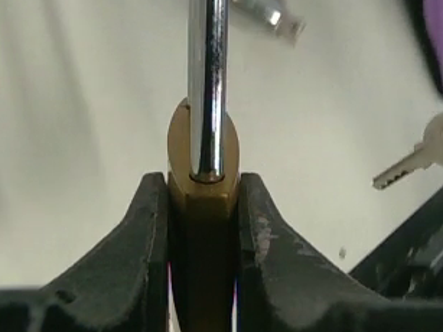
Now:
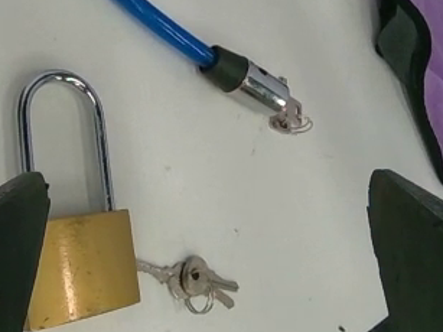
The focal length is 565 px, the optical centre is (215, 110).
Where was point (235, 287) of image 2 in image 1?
hidden
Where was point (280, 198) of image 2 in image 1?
[276, 119]
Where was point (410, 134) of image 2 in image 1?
[408, 44]
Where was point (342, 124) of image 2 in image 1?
[339, 35]
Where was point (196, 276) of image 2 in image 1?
hidden
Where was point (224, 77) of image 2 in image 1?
out of view
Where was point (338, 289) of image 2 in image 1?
[338, 212]
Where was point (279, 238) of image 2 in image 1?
[276, 163]
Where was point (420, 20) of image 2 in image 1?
out of view
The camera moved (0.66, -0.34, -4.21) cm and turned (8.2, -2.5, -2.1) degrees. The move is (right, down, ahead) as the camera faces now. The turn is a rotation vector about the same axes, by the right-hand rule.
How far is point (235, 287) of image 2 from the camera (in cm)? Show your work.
In image 1: hidden, so can't triangulate
Depth by eye ≈ 32.7 cm
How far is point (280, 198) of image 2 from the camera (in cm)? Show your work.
In image 1: (276, 119)
Lens distortion: small
Corrected for the turn = (276, 119) rotated by (-8.2, 2.5, 2.1) degrees = (300, 204)
Shift in x = 300 − 280 = 20 px
Pixels from centre = 300 − 215 = 85 px
Depth = (focal length × move right − pixels from centre × move ahead) / shift = (565 × 0.66 − 85 × (-4.21)) / 20 = (372.9 − (-357.85)) / 20 = 730.75 / 20 = 36.5 cm
